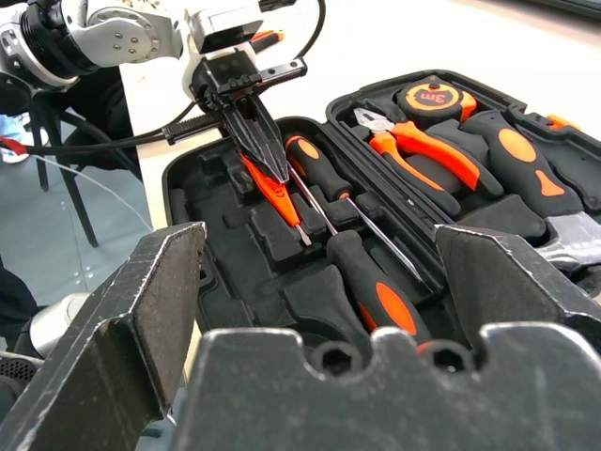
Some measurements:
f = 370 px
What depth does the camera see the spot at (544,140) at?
0.271 metres
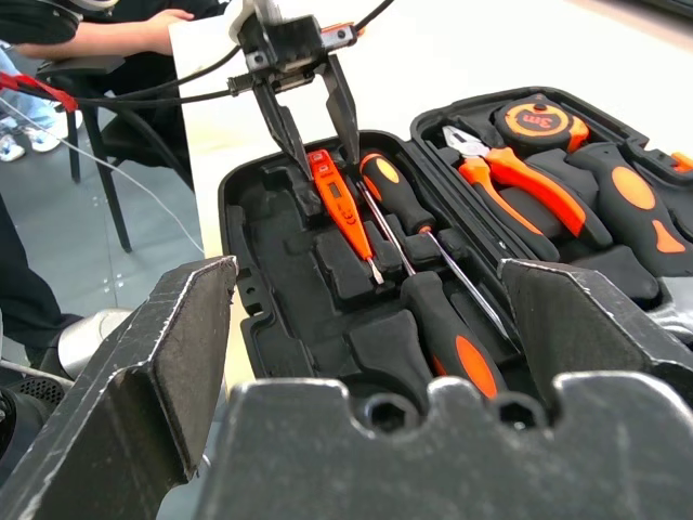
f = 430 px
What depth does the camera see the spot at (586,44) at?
0.457 metres
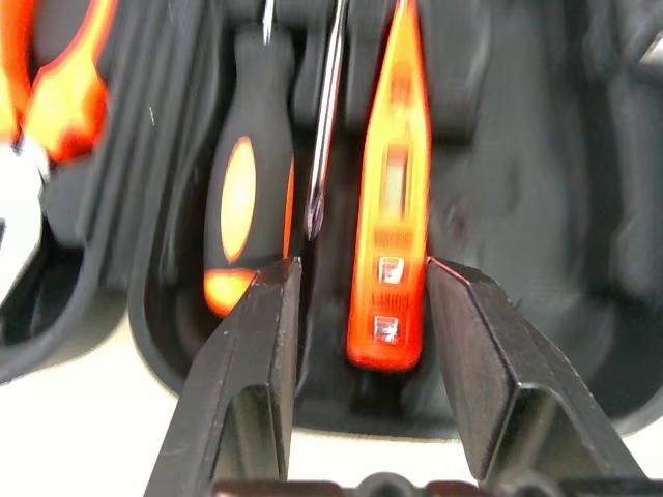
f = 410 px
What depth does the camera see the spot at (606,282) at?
0.111 metres
